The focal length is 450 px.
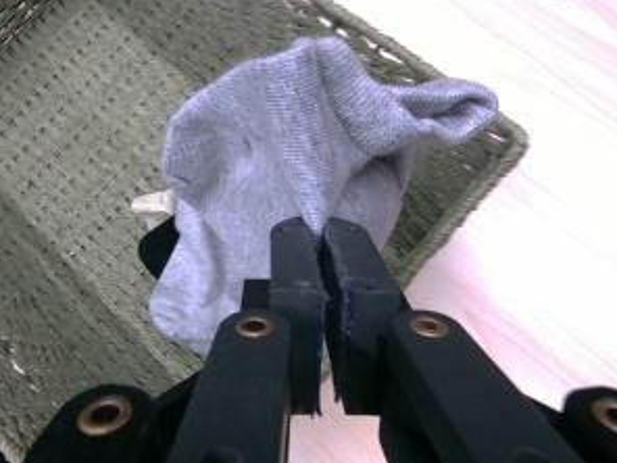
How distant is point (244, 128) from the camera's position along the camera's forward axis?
12.9cm

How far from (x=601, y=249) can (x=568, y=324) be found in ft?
0.182

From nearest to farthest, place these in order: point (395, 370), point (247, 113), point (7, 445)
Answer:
point (395, 370)
point (247, 113)
point (7, 445)

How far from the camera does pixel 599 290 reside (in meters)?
0.306

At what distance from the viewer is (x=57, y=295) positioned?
319 millimetres

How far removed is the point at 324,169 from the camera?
110 mm

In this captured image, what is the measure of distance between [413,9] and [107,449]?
0.382m

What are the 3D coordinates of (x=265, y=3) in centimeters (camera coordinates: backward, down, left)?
(-26.8, -13.7, 2.6)

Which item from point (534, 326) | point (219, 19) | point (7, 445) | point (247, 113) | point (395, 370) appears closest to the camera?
point (395, 370)

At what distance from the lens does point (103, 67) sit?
0.359m

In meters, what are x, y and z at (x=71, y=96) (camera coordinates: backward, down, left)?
(-0.355, -0.110, 0.194)

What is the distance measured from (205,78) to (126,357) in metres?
0.218

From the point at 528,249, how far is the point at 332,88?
25.2 centimetres

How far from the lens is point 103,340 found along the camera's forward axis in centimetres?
30.9

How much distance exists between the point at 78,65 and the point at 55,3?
69 millimetres

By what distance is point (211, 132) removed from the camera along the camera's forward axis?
0.449 ft

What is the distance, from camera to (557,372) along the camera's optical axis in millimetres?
296

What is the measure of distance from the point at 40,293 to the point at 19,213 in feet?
0.220

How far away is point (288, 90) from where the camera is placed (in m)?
0.103

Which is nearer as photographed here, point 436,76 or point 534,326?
point 436,76

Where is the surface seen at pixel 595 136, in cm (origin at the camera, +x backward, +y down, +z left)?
(-32.9, -6.6, -19.8)

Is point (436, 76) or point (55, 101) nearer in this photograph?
point (436, 76)

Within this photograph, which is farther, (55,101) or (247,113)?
(55,101)
